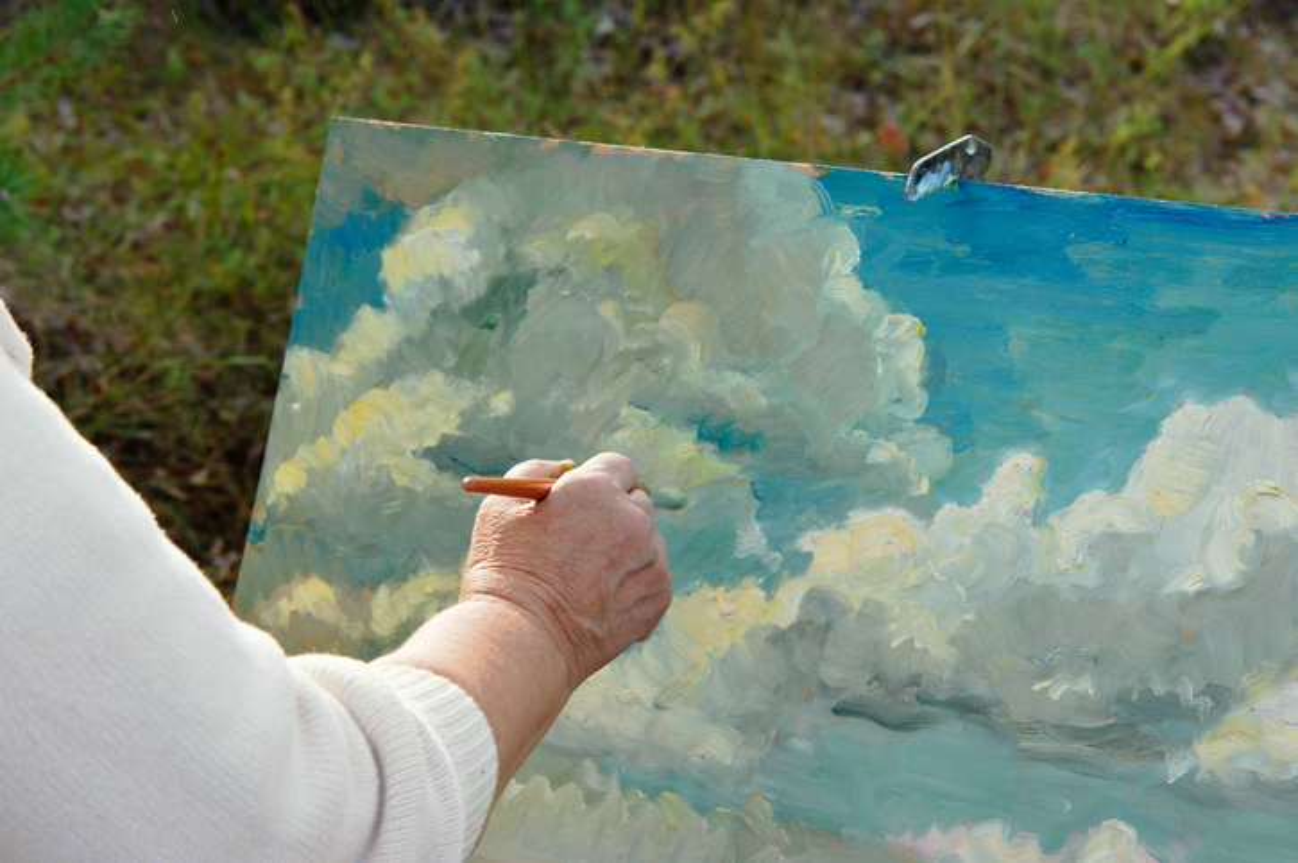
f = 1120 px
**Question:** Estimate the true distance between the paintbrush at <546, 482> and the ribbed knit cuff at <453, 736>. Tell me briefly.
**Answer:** Straight line: 19.2 cm.

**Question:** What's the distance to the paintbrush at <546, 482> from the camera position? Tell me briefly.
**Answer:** Depth: 68.7 cm.

